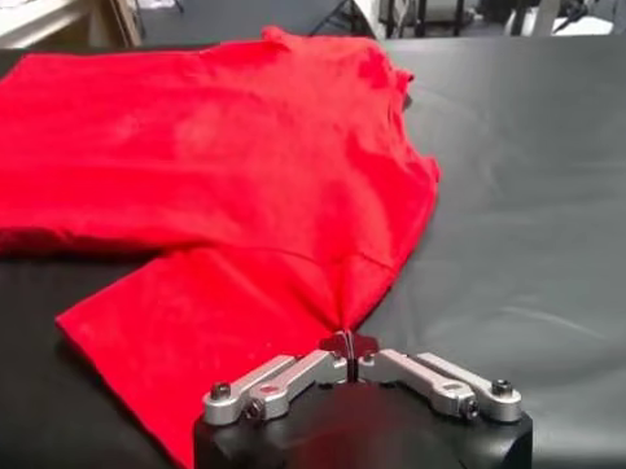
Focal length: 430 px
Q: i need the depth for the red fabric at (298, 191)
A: 33.3 cm
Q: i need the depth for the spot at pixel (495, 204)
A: 32.0 cm
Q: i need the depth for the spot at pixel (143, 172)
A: 35.4 cm
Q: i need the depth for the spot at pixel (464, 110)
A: 43.3 cm
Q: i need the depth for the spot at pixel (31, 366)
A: 24.0 cm
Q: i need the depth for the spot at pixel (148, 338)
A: 24.0 cm
